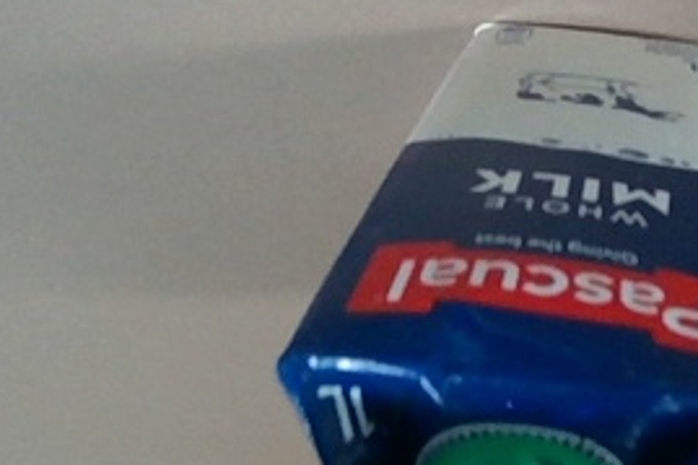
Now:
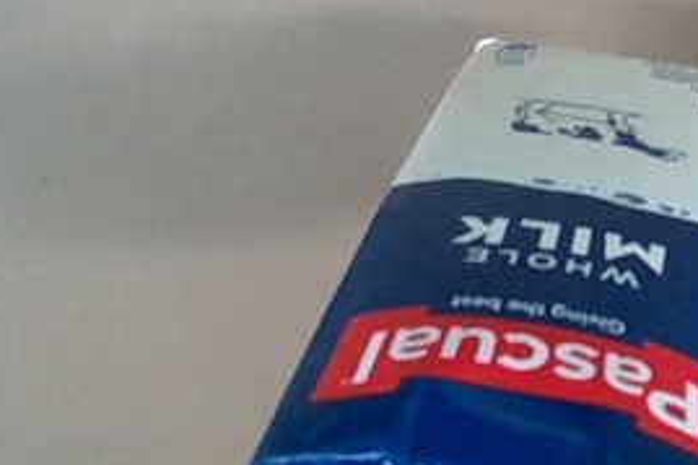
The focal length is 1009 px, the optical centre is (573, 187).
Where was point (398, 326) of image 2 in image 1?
moved
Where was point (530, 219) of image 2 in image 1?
moved
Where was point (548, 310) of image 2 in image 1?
moved
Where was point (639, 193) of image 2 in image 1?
moved
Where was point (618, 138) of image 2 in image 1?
moved
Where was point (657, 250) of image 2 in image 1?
moved
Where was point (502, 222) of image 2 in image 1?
moved
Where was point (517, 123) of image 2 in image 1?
moved
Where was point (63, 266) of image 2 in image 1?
hidden
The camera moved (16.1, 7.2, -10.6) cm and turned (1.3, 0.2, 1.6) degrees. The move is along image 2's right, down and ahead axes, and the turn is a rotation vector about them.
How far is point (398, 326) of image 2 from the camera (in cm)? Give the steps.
Same point in image 1: it moved, so can't triangulate
Estimated depth ≈ 13.8 cm
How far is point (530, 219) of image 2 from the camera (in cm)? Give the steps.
Same point in image 1: it moved, so can't triangulate
Estimated depth ≈ 16.3 cm
